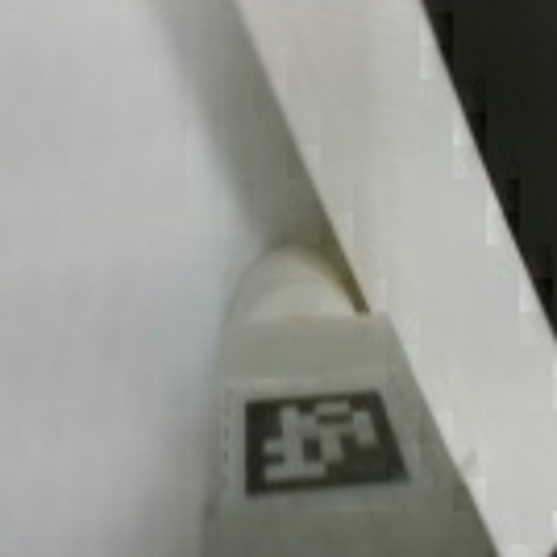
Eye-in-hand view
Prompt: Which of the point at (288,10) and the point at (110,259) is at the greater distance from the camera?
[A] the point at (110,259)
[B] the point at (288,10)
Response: A

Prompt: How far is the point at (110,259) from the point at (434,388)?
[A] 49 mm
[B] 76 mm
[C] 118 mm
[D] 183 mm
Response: B

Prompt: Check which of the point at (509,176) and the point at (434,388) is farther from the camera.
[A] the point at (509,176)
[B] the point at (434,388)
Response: A

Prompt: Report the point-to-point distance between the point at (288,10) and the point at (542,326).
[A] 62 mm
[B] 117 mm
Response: A

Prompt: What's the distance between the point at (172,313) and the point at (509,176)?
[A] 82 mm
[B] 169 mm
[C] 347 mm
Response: A

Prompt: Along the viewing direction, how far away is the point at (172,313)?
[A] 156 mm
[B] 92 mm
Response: A

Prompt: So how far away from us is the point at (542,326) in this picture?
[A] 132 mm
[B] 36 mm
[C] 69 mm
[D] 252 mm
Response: A

